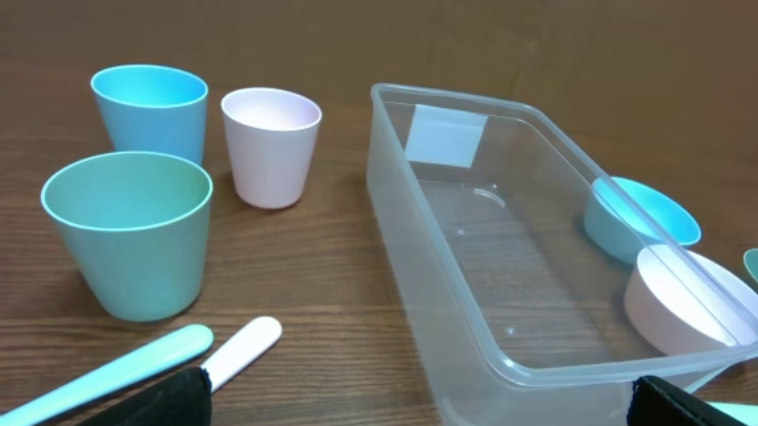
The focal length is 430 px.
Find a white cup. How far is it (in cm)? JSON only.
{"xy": [273, 118], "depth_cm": 37.2}
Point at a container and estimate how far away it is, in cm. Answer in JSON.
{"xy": [534, 351], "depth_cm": 32.5}
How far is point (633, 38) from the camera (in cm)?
64.9
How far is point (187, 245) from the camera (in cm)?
23.7
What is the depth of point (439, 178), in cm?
47.9
